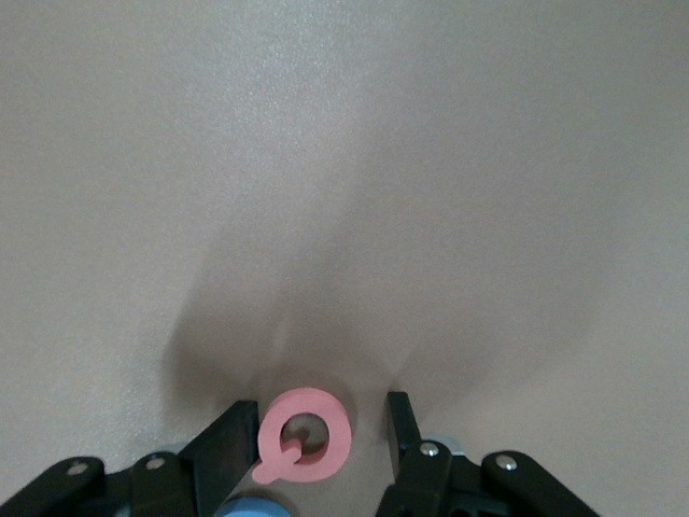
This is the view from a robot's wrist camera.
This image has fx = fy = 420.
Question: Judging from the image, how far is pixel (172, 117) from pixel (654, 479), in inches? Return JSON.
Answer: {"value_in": 9.1}

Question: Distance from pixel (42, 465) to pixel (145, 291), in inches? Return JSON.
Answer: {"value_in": 2.8}

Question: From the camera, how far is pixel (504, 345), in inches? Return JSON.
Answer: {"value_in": 6.2}

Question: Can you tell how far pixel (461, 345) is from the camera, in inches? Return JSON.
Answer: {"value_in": 6.2}

